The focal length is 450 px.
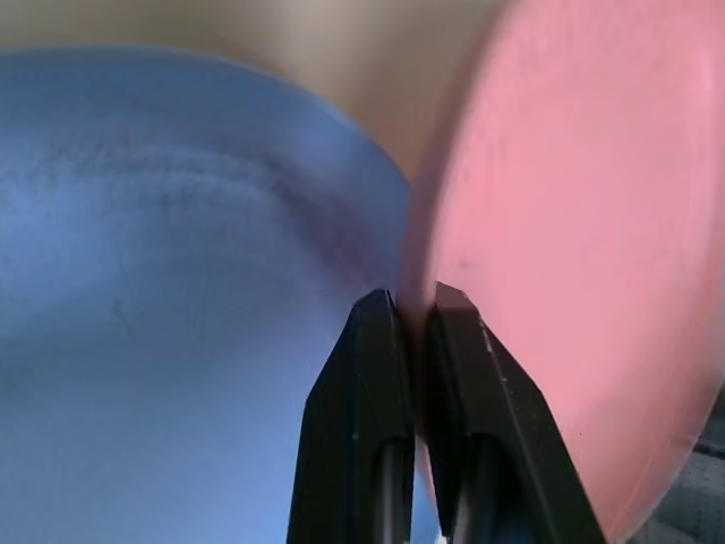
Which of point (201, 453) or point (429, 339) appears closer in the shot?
point (429, 339)

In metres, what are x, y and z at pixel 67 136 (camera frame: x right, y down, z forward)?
(-0.067, -0.031, 0.102)

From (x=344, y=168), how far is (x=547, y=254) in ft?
0.22

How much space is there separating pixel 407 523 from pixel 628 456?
0.16m

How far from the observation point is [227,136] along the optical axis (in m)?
0.12

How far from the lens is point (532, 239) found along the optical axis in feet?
0.41

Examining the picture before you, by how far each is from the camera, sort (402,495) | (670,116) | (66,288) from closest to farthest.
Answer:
(402,495)
(66,288)
(670,116)

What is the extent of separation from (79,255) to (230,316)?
0.142 ft

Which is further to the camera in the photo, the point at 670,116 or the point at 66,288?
the point at 670,116

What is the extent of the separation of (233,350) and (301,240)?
40mm

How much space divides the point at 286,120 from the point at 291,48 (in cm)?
2.7

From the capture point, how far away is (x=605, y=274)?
15.5 cm

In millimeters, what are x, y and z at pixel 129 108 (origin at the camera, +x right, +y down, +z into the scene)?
(-56, -40, 109)

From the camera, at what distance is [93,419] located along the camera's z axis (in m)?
0.11

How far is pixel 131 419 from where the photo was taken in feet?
0.39

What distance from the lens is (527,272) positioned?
12.6cm

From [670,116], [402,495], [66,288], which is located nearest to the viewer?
[402,495]

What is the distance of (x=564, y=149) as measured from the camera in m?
0.13

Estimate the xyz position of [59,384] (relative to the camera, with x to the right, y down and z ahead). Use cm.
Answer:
(-7.2, 2.8, 10.7)

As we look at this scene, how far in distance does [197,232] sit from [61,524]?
0.08 metres

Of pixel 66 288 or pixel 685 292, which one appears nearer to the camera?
pixel 66 288

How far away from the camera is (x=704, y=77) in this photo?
0.510 feet

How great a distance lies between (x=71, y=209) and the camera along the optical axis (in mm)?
105
